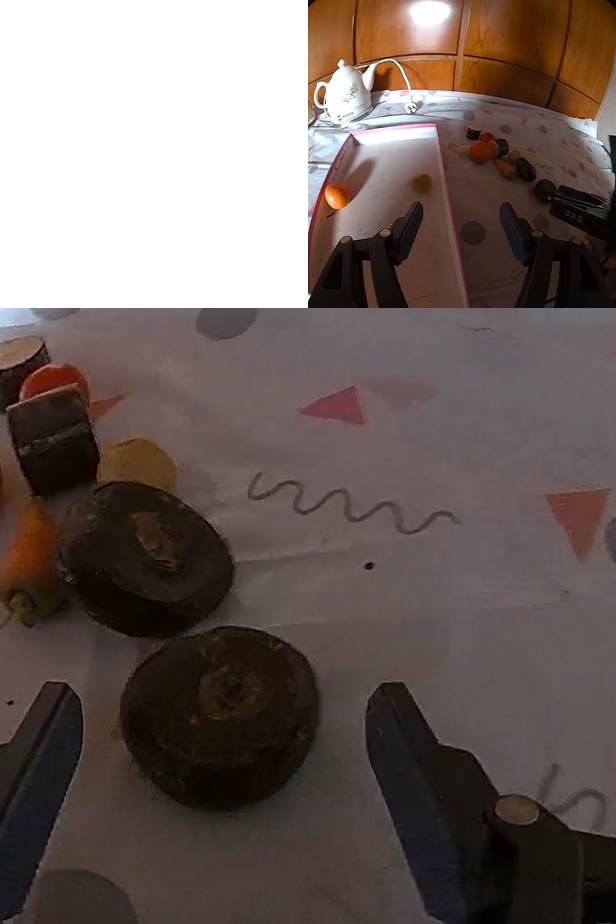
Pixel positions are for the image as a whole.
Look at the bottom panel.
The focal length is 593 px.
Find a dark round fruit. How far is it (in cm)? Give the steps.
Pixel: (218, 727)
Endpoints: (128, 750), (318, 687)
Size in the image = √((318 - 128)² + (750 - 687)²) = 200 px
Physical size ≈ 4.4 cm
Distance = focal length × physical size / size in the image = 593 × 4.4 / 200 = 13.0 cm
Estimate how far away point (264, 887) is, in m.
0.111
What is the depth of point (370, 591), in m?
0.158
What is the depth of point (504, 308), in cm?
23.6
